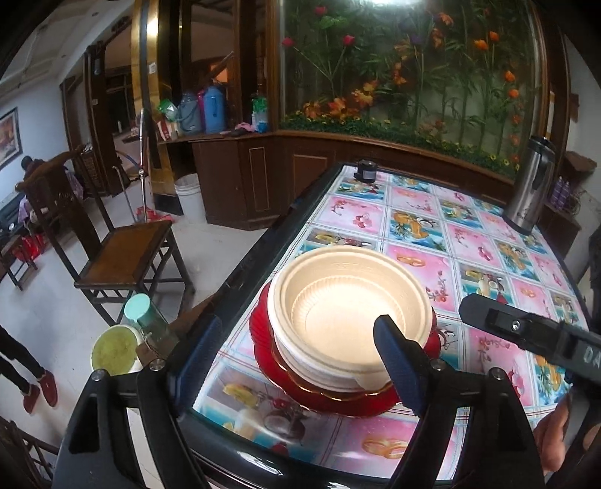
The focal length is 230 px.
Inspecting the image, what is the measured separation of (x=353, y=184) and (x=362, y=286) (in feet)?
1.43

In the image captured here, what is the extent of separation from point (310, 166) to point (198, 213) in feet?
3.34

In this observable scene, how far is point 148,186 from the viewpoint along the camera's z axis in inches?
74.86

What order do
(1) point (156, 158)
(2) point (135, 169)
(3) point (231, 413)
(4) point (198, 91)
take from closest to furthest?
(3) point (231, 413)
(4) point (198, 91)
(1) point (156, 158)
(2) point (135, 169)

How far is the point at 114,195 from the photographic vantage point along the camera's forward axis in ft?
8.34

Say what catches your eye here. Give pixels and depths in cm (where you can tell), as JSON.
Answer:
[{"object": "teal-lidded cup", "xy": [147, 320], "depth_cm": 34.9}, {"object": "patterned table", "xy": [469, 233], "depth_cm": 42.9}, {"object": "wooden chair", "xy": [124, 256], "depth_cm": 76.3}, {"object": "steel flask", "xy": [529, 184]}, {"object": "green-filled bowl", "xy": [115, 352], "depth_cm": 54.6}]

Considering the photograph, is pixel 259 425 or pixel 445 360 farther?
pixel 445 360

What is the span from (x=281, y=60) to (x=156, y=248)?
4.268ft

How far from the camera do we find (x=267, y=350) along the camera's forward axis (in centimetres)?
19.7

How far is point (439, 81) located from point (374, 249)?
1.28m

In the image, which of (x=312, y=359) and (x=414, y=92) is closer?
(x=312, y=359)

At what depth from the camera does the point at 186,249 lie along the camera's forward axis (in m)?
1.56

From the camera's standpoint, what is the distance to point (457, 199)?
56.7 cm

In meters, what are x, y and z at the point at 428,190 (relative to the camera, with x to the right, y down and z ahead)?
(0.392, -0.193, 0.597)

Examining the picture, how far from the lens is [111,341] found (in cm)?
57.0

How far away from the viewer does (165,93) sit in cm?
131.9

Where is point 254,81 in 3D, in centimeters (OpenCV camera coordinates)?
(-29.3, -117.3, 122.8)

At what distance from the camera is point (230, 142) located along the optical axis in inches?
51.42
